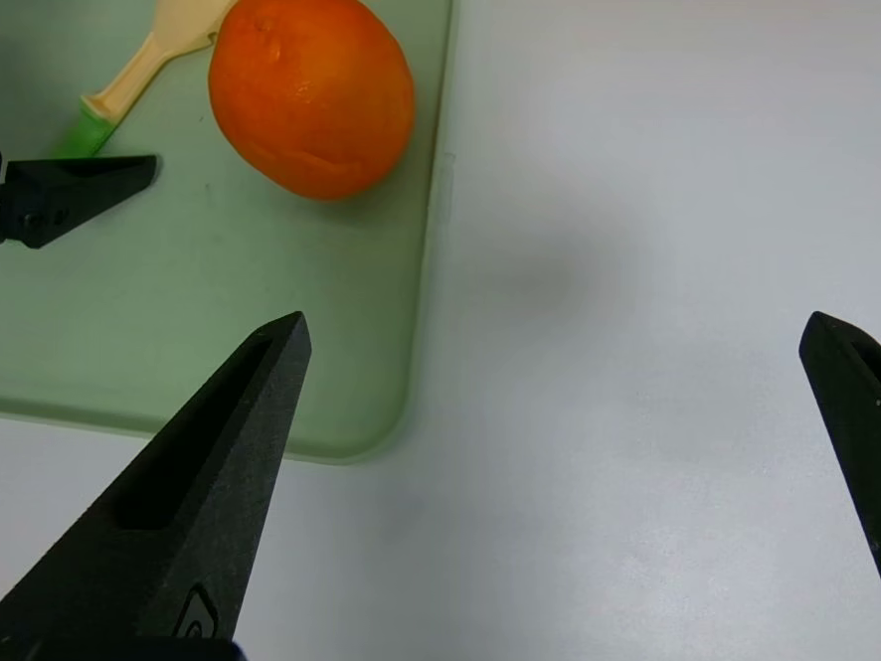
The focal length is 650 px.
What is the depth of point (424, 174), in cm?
28.5
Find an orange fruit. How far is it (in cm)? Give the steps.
Location: (308, 68)
Edge pixels: (211, 99), (414, 99)
Apparent size = 414 - 211 = 203 px
Physical size ≈ 7.2 cm
Distance from the camera = focal length · physical size / apparent size = 650 · 7.2 / 203 = 23.1 cm
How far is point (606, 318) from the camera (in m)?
0.279
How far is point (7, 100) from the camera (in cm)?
30.2
